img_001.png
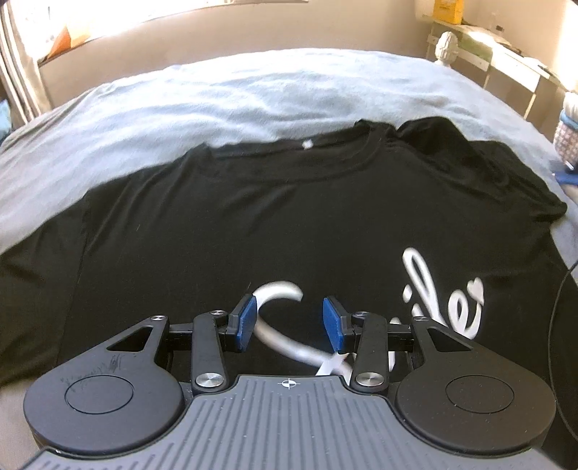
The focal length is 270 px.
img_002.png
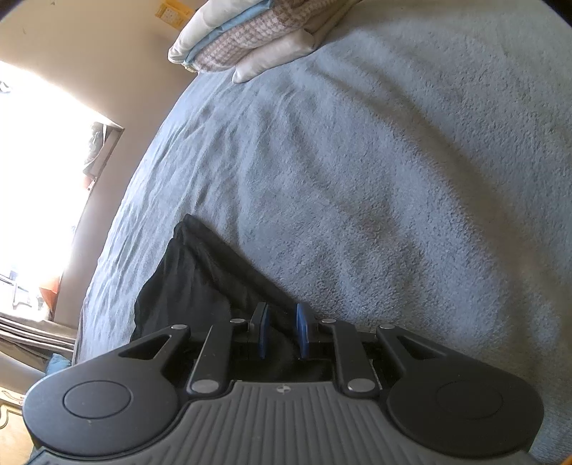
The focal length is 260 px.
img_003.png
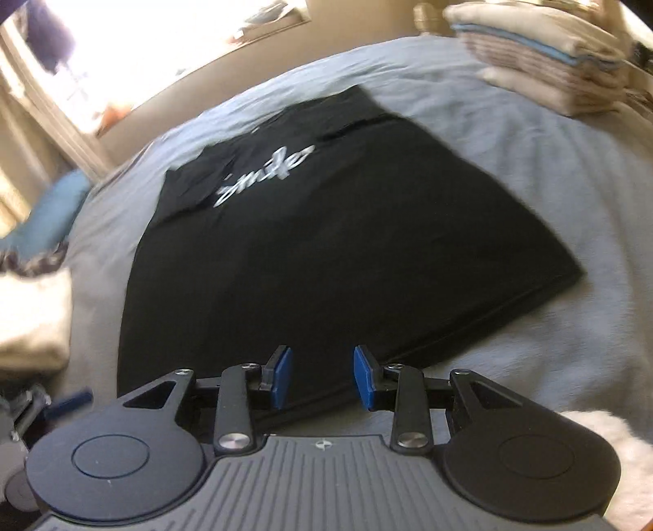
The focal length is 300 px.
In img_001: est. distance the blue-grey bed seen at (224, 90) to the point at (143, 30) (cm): 100.1
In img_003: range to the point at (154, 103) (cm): 129.3
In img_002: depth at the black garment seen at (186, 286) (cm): 26.1
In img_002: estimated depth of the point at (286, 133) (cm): 25.1
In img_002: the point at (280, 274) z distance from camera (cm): 19.7
